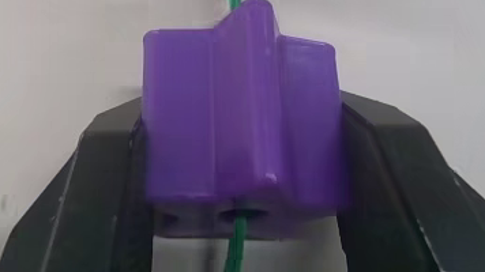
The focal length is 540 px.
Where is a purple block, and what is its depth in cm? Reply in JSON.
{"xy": [241, 97], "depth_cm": 7.7}
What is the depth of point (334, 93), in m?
0.084
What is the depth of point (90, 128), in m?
0.079
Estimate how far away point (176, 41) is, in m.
0.087
